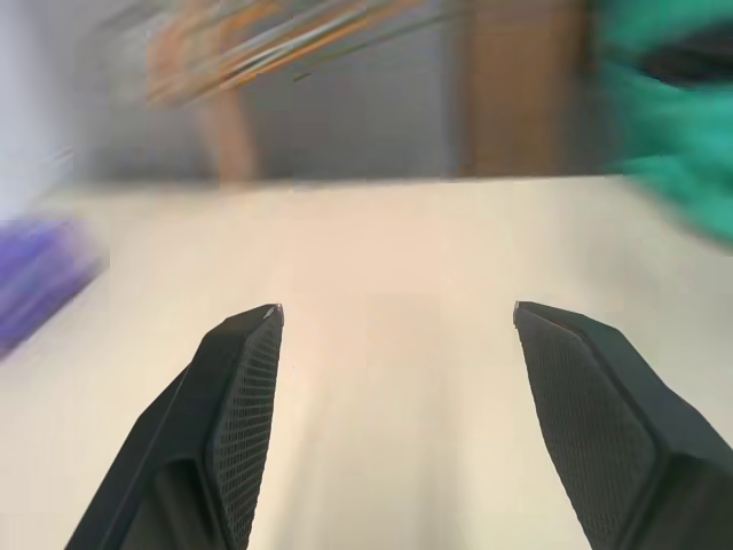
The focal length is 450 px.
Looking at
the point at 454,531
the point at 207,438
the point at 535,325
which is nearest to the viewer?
the point at 207,438

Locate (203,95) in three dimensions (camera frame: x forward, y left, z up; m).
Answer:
(0.394, 0.143, 0.159)

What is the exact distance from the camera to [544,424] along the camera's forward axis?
0.09m

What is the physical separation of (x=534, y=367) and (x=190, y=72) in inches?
15.62

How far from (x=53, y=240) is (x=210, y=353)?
386 millimetres

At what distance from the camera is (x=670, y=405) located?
62mm

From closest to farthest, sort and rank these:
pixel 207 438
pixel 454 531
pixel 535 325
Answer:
pixel 207 438 → pixel 535 325 → pixel 454 531

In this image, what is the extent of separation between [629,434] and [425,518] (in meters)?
0.17

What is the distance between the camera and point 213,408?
0.06 m

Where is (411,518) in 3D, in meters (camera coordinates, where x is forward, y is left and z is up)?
(0.204, -0.020, -0.110)

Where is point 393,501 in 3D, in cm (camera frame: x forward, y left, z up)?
(21.2, -1.3, -10.6)

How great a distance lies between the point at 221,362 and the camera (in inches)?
2.80

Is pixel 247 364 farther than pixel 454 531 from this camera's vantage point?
No

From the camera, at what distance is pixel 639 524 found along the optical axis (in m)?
0.06

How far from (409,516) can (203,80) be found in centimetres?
37.2

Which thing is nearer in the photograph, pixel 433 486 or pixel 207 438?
pixel 207 438

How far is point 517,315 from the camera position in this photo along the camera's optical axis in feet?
0.34

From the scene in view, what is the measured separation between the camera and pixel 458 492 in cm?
20.9

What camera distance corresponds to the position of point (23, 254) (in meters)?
0.35

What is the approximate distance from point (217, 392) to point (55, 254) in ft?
1.29

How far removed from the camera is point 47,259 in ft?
1.21

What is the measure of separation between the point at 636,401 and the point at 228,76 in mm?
419
